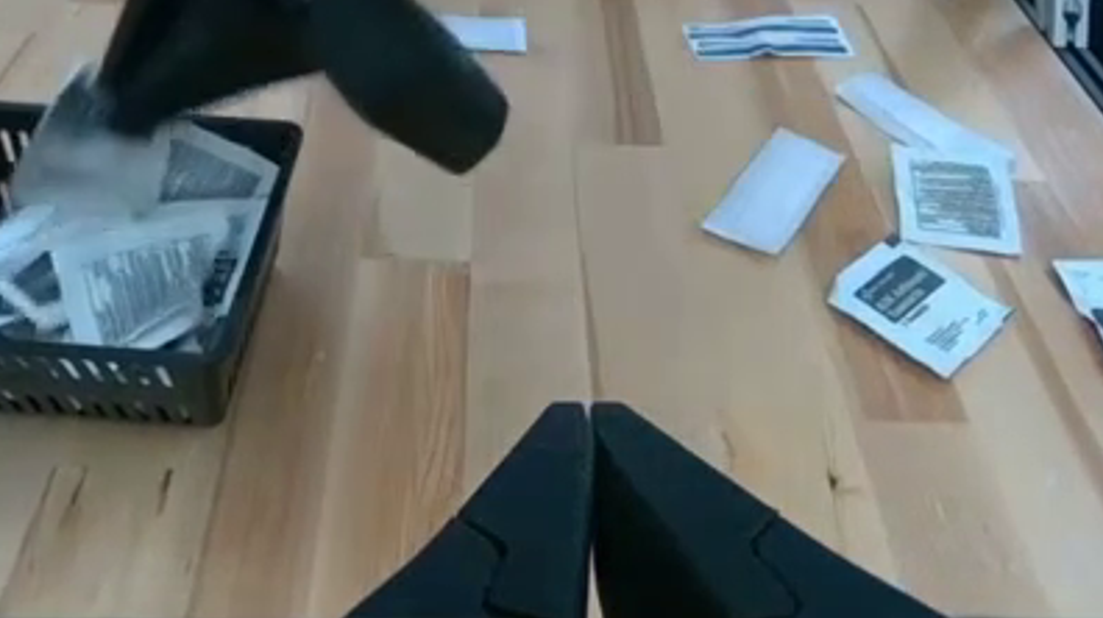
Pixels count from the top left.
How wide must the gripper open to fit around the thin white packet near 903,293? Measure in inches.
approximately 2.2 inches

